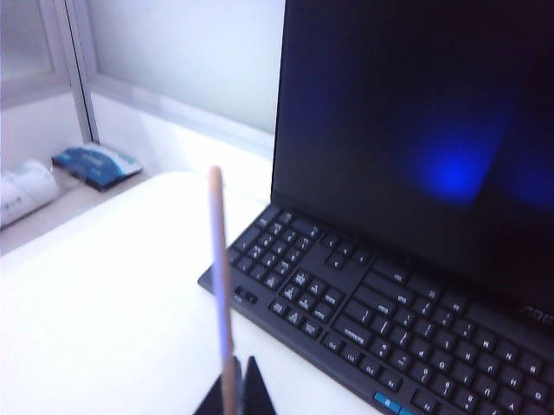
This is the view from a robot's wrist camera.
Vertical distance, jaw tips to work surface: 25.0 cm
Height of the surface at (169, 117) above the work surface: 7.6 cm
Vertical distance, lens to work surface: 33.6 cm
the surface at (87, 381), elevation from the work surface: 0.0 cm
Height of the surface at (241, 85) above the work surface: 15.6 cm
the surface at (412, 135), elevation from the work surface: 20.5 cm
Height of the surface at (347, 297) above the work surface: 3.7 cm
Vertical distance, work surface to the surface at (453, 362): 3.8 cm
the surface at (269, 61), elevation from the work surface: 19.7 cm
